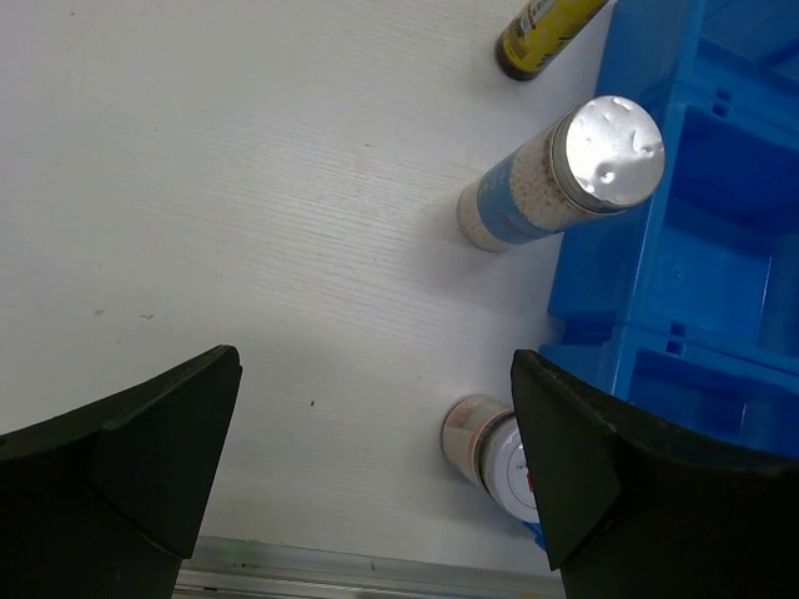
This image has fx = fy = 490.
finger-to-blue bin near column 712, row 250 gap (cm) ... 40.6
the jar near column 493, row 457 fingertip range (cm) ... 16.4
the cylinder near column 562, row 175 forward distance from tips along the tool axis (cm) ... 12.1
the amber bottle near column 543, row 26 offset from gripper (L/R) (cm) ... 10.9 right
